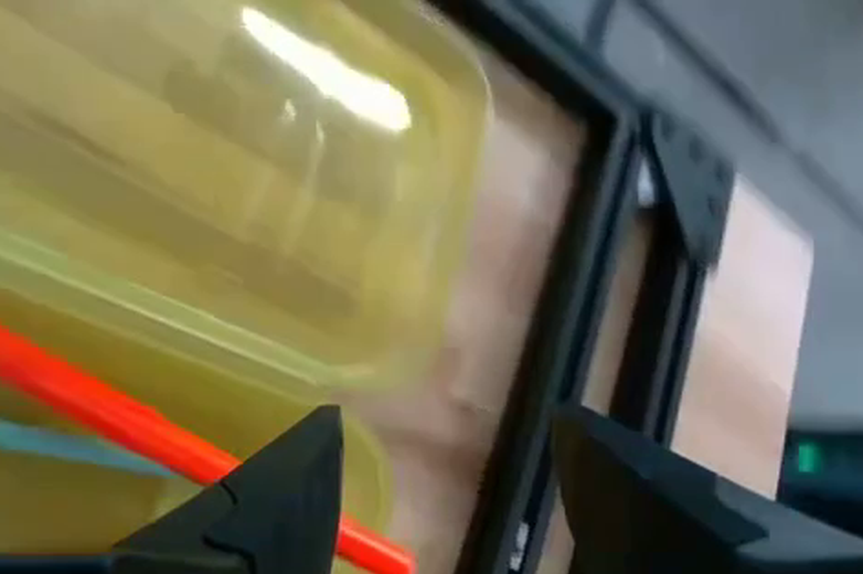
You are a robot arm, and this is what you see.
In this image, is the red-orange marker at (154, 435) less than 5.5 centimeters from the tips of the fingers? (yes/no) no
